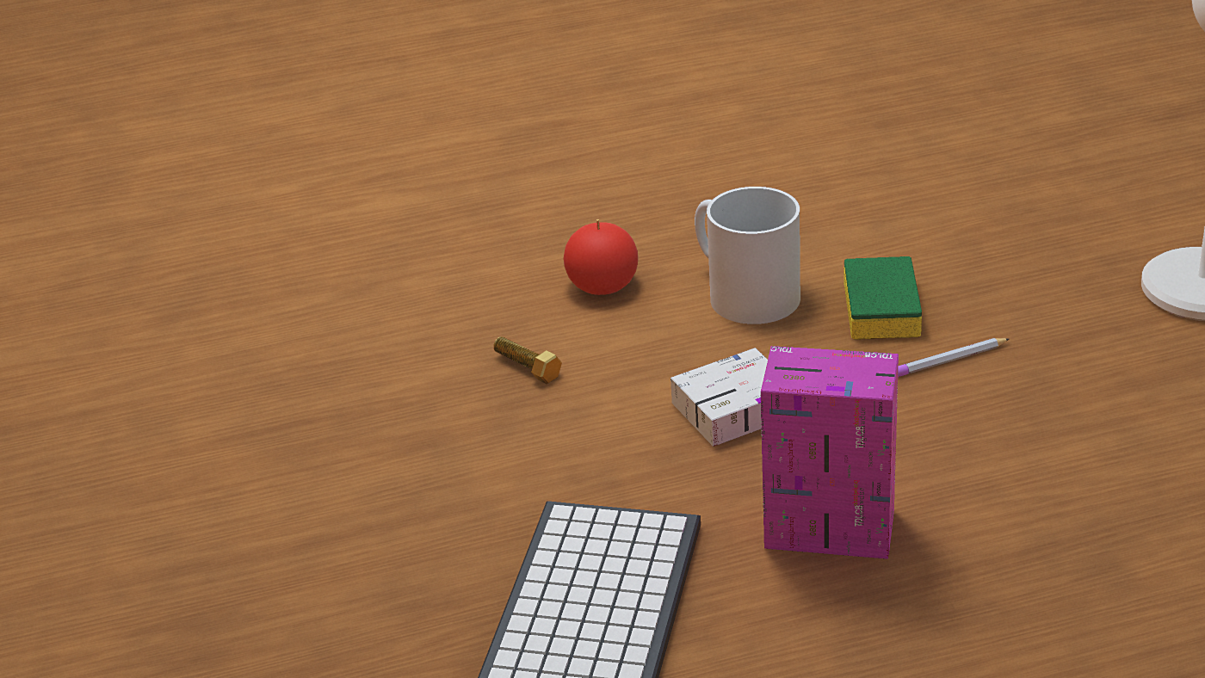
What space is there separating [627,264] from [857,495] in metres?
0.43

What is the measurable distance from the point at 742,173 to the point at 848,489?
63.7 centimetres

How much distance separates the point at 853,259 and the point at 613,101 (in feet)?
1.59

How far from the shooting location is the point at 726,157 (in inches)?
78.42

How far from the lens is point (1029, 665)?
4.344 feet

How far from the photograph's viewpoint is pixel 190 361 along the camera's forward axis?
1.73 m

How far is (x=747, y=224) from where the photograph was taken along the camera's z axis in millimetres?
1753

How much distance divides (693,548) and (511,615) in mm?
162

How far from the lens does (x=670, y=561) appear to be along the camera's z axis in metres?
1.42

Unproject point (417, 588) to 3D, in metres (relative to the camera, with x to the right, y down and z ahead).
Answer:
(-0.147, 0.199, 1.440)

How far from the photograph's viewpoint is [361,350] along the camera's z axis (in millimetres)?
1727

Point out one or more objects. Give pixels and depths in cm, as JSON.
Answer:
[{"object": "sponge", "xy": [882, 298], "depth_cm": 168.7}, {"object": "bolt", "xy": [529, 359], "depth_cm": 166.4}]

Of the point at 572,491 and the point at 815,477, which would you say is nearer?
the point at 815,477

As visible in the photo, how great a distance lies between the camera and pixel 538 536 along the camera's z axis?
1461 millimetres

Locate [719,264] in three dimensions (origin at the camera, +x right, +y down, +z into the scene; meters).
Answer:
(0.110, -0.070, 1.701)

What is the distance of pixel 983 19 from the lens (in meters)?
2.24

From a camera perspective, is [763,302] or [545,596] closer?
[545,596]

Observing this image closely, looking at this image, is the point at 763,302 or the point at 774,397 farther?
the point at 763,302
